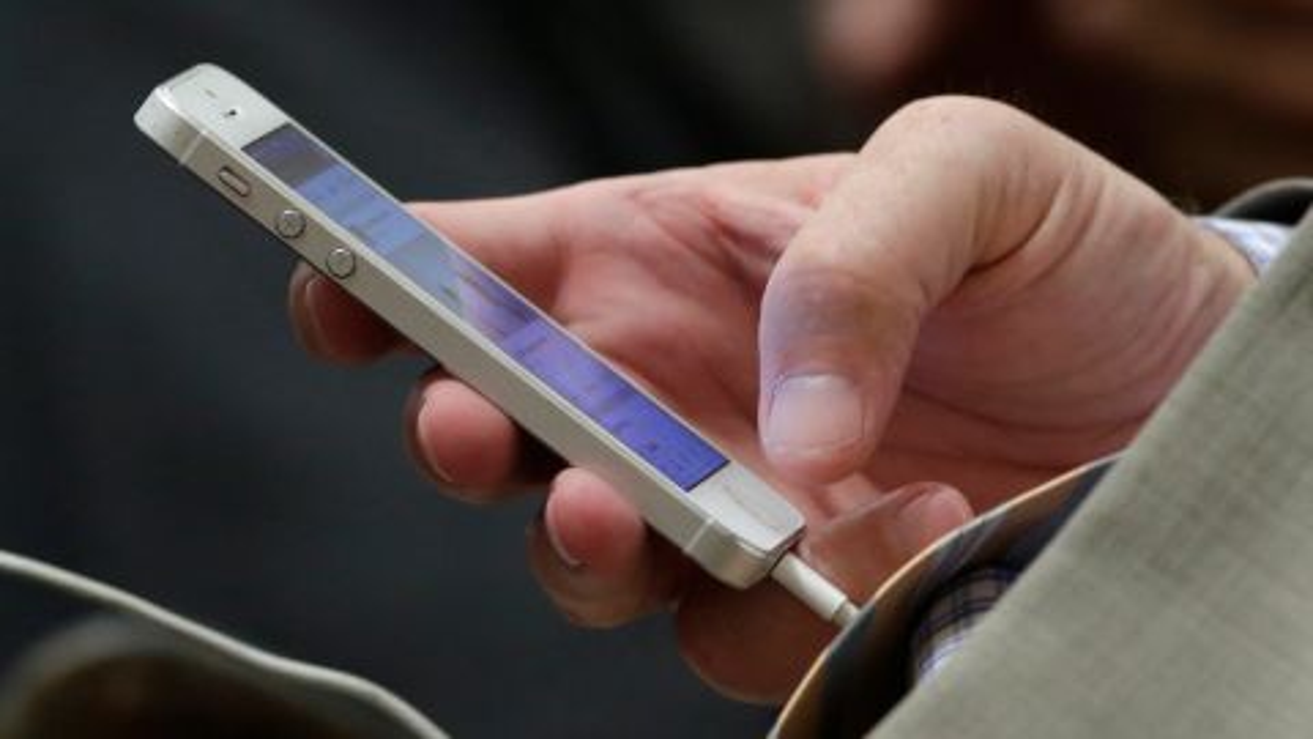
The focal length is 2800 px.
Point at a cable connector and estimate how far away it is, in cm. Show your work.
Pixel: (813, 589)
Endpoints: (778, 562), (852, 619)
Size in pixels = √((852 − 778)² + (619 − 562)²) = 93 px
Actual size ≈ 1.4 cm
Depth = focal length × actual size ÷ size in pixels = 2800 × 1.4 ÷ 93 = 42.2 cm
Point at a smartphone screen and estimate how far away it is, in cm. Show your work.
Pixel: (488, 305)
Endpoints: (258, 140), (707, 474)
Size in pixels = √((707 − 258)² + (474 − 140)²) = 560 px
Actual size ≈ 8.7 cm
Depth = focal length × actual size ÷ size in pixels = 2800 × 8.7 ÷ 560 = 43.5 cm
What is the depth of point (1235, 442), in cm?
31.4
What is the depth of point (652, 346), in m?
0.483
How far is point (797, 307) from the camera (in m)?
0.417
